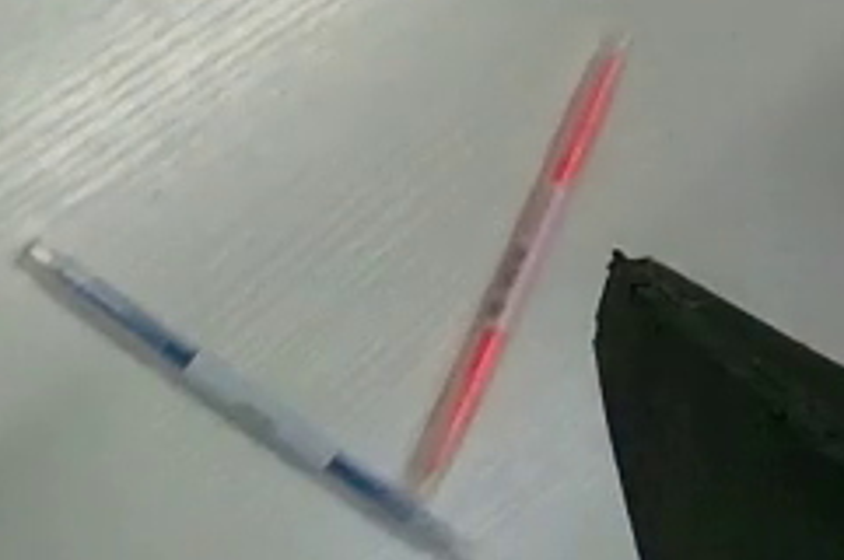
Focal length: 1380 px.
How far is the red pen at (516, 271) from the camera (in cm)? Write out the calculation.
Real size ≈ 14.8 cm
Endpoints: (420, 486), (619, 42)
Size in the image = √((619 - 420)² + (486 - 42)²) = 487 px
Depth = focal length × real size / size in the image = 1380 × 14.8 / 487 = 41.9 cm
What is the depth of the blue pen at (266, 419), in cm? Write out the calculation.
Real size ≈ 15.3 cm
Endpoints: (26, 248), (462, 559)
Size in the image = √((462 - 26)² + (559 - 248)²) = 536 px
Depth = focal length × real size / size in the image = 1380 × 15.3 / 536 = 39.4 cm
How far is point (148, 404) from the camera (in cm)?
37.2
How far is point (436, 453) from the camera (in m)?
0.393
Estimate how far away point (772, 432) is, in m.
0.099
